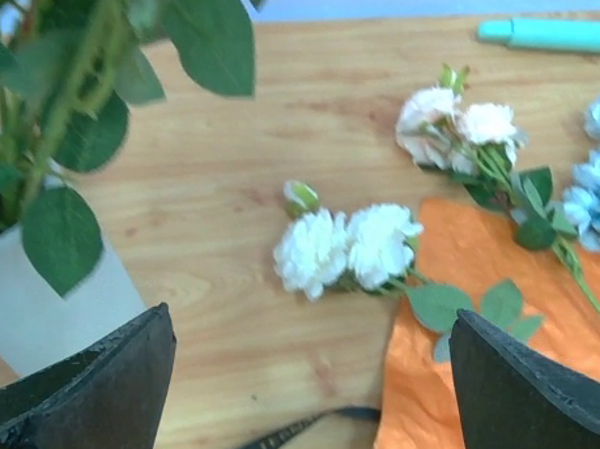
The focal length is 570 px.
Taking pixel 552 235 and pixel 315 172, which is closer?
pixel 552 235

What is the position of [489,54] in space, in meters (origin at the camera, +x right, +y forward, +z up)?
(0.220, 0.655, 0.197)

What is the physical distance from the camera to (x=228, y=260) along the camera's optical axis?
0.49 m

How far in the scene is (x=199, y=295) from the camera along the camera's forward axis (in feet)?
1.55

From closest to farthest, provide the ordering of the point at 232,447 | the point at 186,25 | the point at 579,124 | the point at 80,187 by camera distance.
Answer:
the point at 186,25
the point at 232,447
the point at 80,187
the point at 579,124

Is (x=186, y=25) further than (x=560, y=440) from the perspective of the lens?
Yes

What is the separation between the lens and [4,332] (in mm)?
296

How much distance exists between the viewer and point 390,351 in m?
0.45

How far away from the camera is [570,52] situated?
666 millimetres

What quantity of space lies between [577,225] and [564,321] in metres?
0.10

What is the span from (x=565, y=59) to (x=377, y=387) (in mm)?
465

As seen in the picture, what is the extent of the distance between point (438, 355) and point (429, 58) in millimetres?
358

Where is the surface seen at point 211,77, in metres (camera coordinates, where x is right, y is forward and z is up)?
(-0.027, 0.179, 0.045)

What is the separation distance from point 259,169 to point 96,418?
1.514 feet

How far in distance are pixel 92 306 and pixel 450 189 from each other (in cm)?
35.6

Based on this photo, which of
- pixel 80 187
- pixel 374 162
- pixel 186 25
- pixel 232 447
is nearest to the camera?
pixel 186 25

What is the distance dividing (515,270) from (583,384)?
43.5 centimetres

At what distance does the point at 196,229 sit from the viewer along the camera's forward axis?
1.662 feet

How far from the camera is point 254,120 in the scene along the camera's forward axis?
580mm

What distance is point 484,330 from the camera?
122 millimetres

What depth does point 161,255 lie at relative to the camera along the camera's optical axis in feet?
1.61

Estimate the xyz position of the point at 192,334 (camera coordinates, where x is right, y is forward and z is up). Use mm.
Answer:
(-86, 453, -89)

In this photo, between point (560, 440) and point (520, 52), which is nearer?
point (560, 440)
